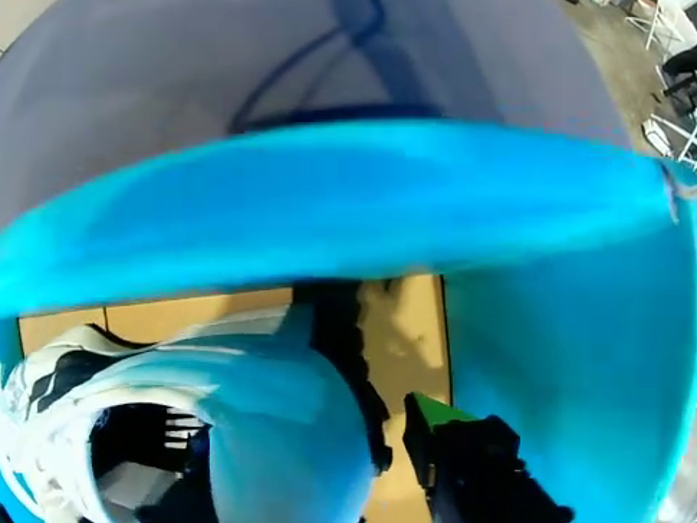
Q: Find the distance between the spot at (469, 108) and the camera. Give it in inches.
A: It's about 6.9 in away.
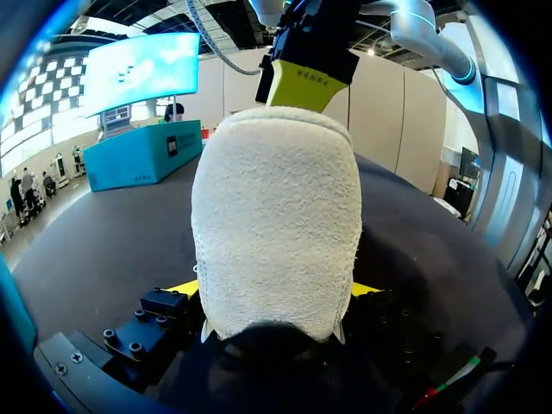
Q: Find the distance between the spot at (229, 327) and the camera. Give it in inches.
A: It's about 2.1 in away.
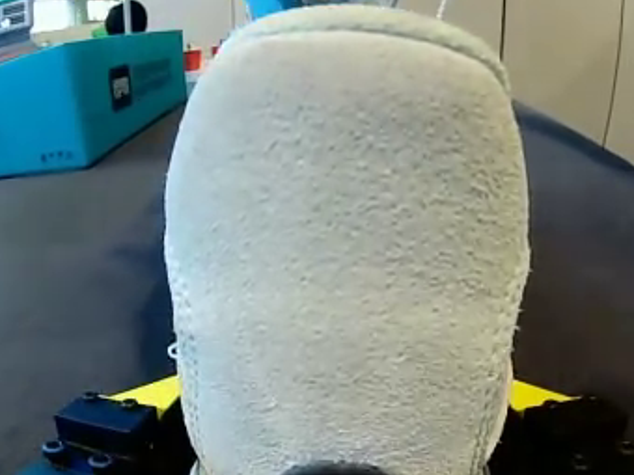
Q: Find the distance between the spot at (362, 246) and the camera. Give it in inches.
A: It's about 2.1 in away.
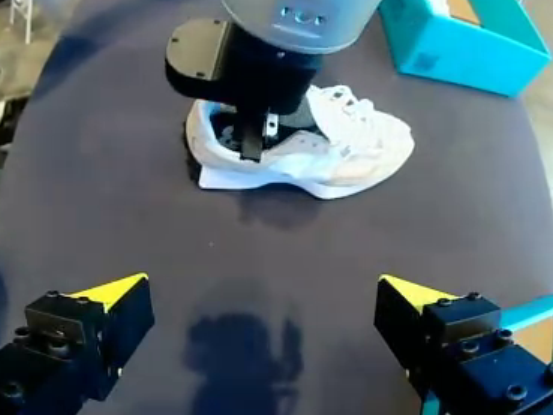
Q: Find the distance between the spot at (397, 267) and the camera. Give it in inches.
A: It's about 15.3 in away.
